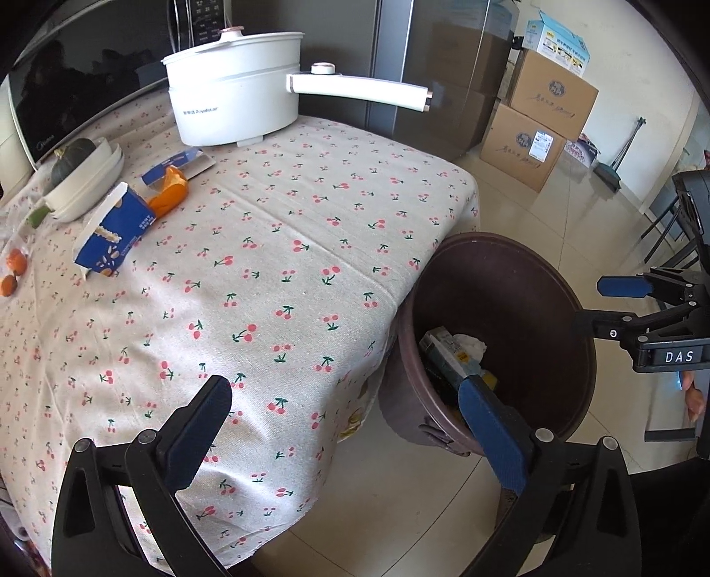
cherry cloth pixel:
(275,266)
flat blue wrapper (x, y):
(180,167)
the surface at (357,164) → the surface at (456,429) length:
0.311 m
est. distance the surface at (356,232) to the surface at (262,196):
0.115 m
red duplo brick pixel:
no red duplo brick in view
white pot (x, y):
(235,98)
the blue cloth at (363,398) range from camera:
not in view
